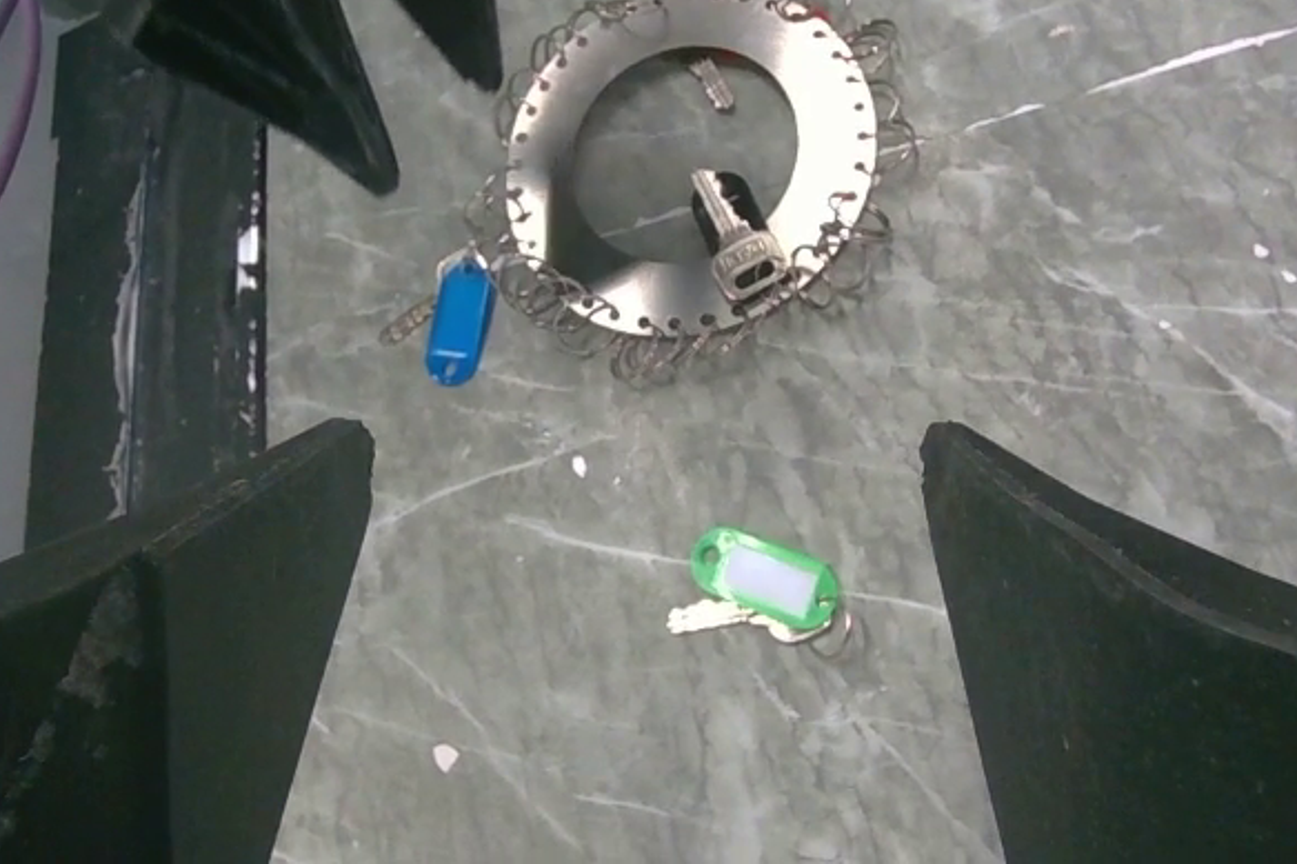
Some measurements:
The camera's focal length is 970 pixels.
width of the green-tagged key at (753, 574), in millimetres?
22 mm
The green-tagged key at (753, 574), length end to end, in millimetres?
49 mm
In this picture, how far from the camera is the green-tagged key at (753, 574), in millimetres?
303 mm
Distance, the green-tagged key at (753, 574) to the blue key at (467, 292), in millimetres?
154 mm
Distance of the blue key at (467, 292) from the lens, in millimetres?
370 mm
